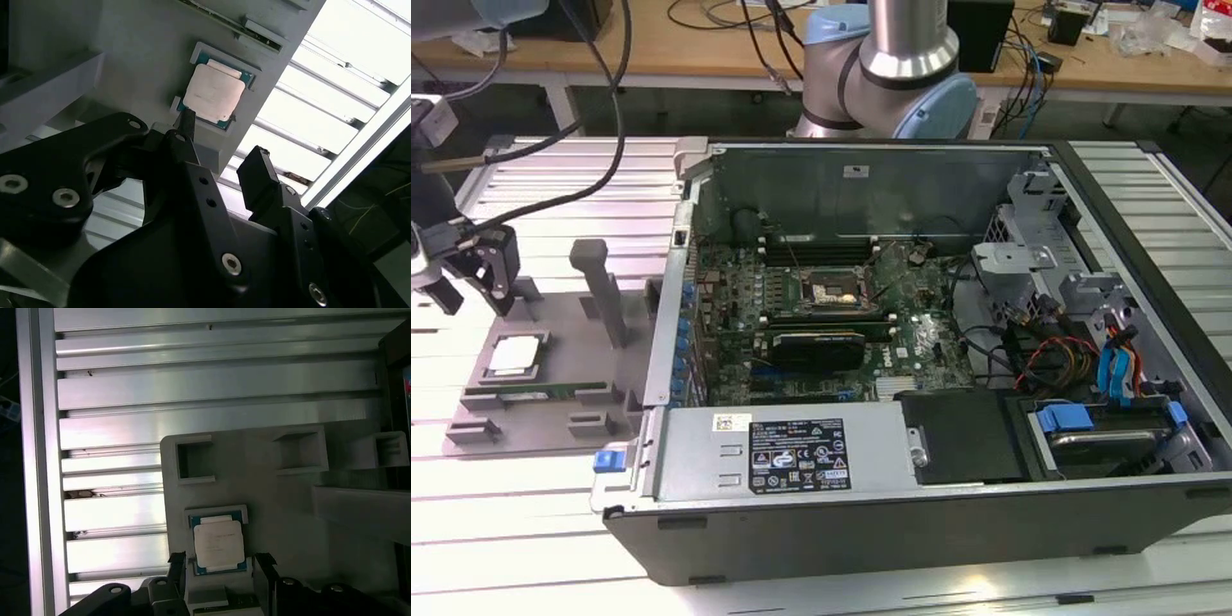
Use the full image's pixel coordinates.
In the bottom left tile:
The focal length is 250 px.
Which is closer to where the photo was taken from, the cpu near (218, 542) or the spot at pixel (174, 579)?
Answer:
The spot at pixel (174, 579)
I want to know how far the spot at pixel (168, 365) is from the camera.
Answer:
10.0 inches
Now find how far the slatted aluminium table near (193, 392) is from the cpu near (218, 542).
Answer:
5.7 inches
